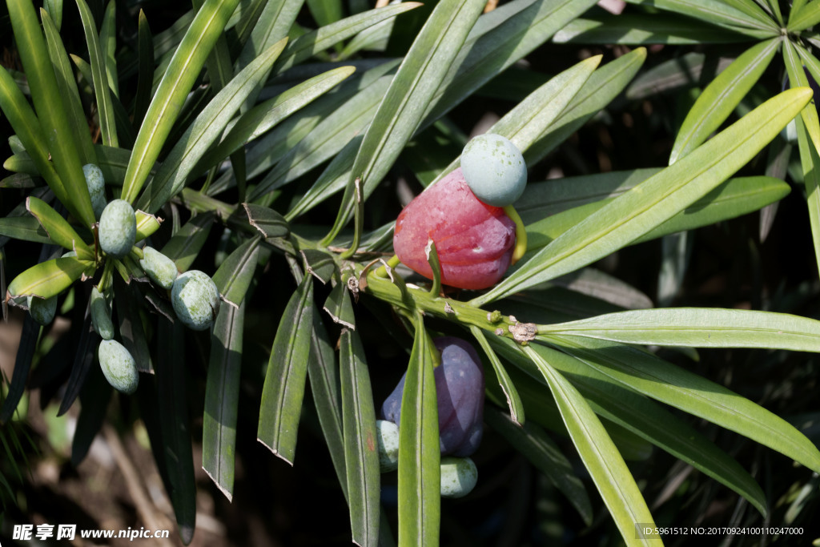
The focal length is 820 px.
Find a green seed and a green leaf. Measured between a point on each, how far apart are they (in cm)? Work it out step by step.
Green seed: pixel (195, 299), depth ≈ 11.2 cm
Green leaf: pixel (655, 197), depth ≈ 11.9 cm
Offset in the image plane ≈ 6.6 cm
Depth offset = 11.9 − 11.2 = 0.7 cm
Total distance = √(offset in the image plane² + depth offset²) = √(6.6² + 0.7²) = 6.6 cm
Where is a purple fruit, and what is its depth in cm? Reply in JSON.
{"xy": [452, 398], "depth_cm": 13.1}
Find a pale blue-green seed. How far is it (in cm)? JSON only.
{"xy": [493, 169], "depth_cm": 11.5}
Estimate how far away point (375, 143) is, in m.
0.137
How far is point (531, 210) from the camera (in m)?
0.158
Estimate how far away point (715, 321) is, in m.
0.116
